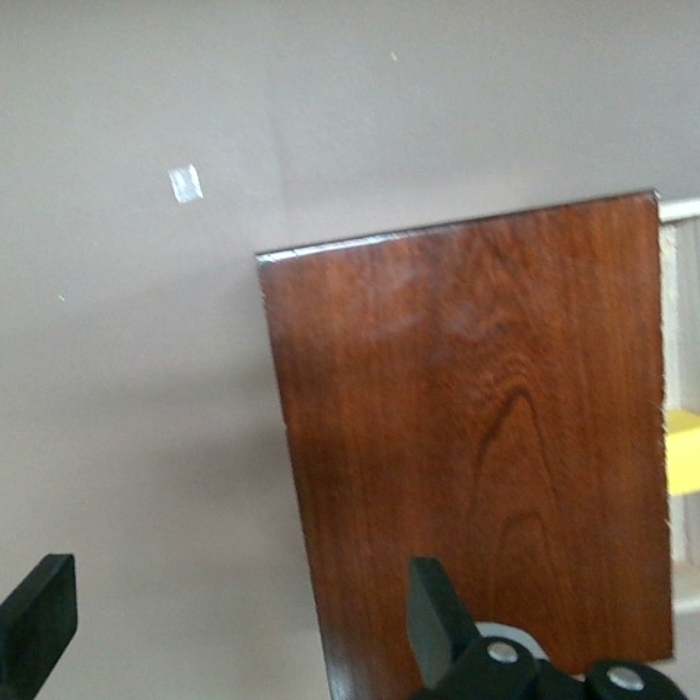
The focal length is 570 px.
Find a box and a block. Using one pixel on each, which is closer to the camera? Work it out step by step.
Box: at (479, 438), depth ~ 37.8 cm
Block: at (694, 452), depth ~ 42.8 cm
Compare the depths: 37.8 < 42.8
Closer to the camera: box
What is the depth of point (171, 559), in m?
0.615
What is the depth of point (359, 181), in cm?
54.6
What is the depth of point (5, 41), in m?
0.514
